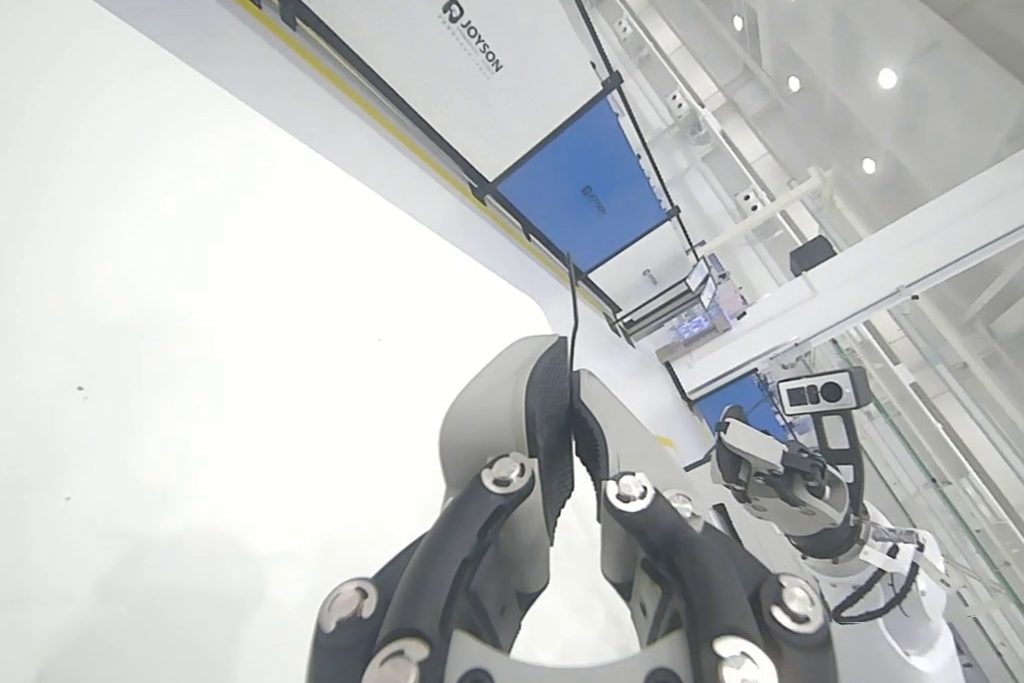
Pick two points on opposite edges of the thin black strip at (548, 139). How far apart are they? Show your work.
Physical size ≈ 84.5 cm
Endpoints: (501, 183), (621, 75)
Apparent size = √((621 - 501)² + (183 - 75)²) = 161 px
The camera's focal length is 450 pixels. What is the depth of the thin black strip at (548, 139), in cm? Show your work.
Distance = focal length · physical size / apparent size = 450 · 84.5 / 161 = 236.2 cm
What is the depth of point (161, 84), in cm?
31.9
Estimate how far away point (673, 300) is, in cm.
357.1
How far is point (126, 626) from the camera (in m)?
0.169
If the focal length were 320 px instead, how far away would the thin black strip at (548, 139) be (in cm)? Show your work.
Distance = focal length · physical size / apparent size = 320 · 84.5 / 161 = 168.0 cm
